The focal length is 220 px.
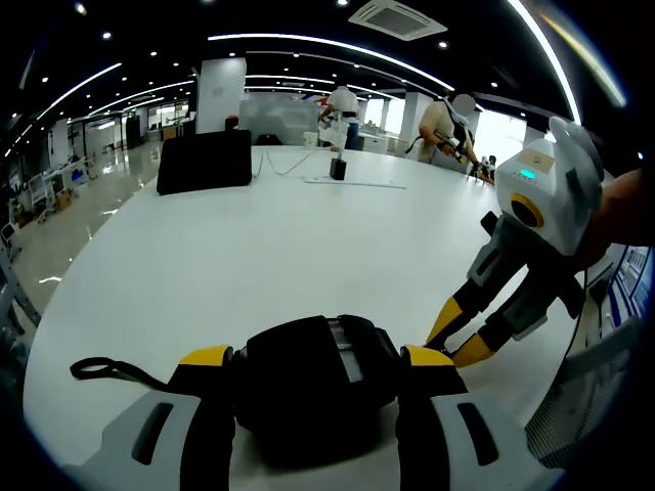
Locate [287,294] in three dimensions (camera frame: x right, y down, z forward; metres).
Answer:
(-0.038, 0.047, 0.221)

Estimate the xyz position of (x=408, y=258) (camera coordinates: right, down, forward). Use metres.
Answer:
(0.125, 0.013, 0.300)

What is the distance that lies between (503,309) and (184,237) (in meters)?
0.382

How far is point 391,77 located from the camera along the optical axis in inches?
154.59

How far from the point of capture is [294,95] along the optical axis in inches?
193.94

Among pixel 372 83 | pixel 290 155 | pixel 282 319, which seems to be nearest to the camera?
pixel 282 319

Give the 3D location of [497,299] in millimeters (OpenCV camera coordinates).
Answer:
(258, 74, 239)

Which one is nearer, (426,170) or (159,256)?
(159,256)

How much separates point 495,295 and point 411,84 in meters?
5.965

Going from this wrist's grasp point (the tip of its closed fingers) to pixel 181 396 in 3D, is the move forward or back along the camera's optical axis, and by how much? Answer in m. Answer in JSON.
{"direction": "back", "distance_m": 0.063}

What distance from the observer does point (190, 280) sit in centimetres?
21.3

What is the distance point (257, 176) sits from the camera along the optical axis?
1.764 feet

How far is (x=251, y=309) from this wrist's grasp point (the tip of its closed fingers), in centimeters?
11.0

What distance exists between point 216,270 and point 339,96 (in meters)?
2.847

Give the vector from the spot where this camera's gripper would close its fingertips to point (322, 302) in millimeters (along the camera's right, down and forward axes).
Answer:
(-4, -4, 102)

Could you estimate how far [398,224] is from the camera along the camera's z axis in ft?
1.293

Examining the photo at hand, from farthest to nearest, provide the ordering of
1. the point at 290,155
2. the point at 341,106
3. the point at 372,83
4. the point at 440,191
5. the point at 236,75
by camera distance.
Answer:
the point at 372,83 > the point at 236,75 > the point at 341,106 > the point at 290,155 > the point at 440,191

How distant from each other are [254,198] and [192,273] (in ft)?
0.752

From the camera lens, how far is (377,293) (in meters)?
0.236

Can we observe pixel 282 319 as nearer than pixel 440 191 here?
Yes

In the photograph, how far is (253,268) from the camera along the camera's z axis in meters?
0.246

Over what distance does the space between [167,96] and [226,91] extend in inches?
75.73

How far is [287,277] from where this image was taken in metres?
0.240

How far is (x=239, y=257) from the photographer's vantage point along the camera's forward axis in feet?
0.847

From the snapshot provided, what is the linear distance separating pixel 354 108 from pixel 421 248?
2.730 metres

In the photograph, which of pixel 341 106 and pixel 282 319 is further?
pixel 341 106

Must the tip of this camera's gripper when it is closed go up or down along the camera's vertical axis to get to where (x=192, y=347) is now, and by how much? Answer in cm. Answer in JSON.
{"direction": "down", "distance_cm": 2.6}
